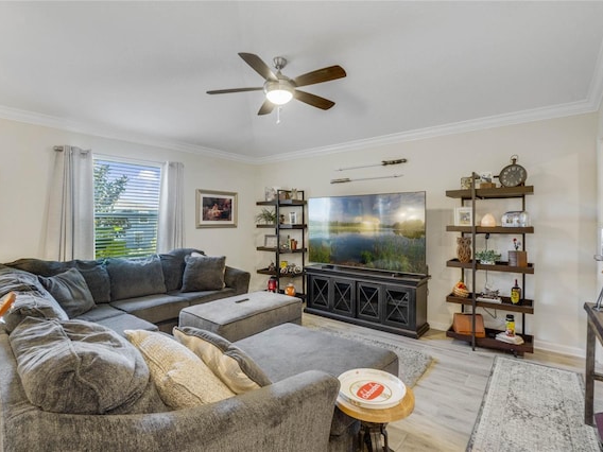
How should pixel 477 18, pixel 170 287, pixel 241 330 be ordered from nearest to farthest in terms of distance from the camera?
pixel 477 18
pixel 241 330
pixel 170 287

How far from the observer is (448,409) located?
2.30 m

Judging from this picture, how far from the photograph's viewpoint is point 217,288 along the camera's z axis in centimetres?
396

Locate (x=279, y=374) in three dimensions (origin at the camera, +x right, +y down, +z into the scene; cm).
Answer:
(-12, 83, 180)

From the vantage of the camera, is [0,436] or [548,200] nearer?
[0,436]

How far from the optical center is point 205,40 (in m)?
2.27

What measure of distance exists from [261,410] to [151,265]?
3164 millimetres

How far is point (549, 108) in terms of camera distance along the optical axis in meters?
3.26

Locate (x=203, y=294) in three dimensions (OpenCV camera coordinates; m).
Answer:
(-1.16, 0.81, 3.74)

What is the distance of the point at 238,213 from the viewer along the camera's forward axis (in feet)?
18.1

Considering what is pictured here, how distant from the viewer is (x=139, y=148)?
428 cm

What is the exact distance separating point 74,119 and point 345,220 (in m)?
3.46

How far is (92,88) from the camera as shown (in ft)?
9.37

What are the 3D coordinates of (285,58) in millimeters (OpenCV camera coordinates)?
(-128, -1290, 2459)

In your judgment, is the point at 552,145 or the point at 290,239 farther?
the point at 290,239

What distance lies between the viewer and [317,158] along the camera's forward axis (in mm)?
5095

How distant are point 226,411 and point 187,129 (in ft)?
12.2

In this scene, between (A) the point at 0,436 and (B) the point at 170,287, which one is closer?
(A) the point at 0,436

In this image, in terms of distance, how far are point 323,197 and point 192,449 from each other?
3928 mm

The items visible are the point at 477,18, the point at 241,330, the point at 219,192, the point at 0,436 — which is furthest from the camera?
the point at 219,192

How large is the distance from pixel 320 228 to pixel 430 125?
196 cm

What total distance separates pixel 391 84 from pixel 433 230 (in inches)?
76.6

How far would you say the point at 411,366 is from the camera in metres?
2.91
